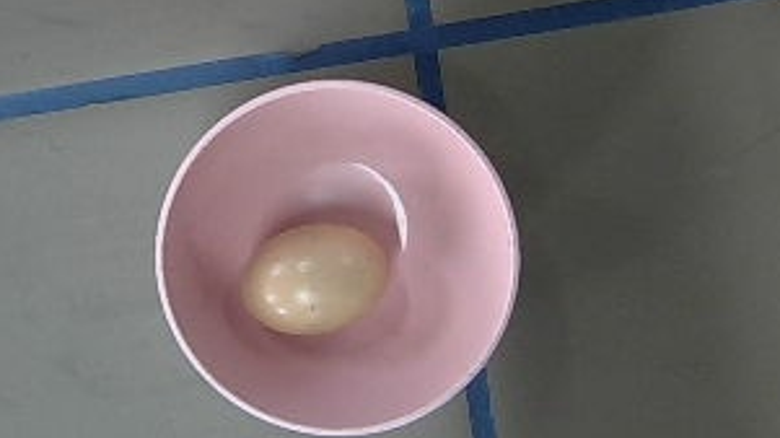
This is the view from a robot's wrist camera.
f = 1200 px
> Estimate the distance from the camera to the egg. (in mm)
463 millimetres.
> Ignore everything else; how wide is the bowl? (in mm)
135 millimetres.
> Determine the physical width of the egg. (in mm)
58 millimetres.
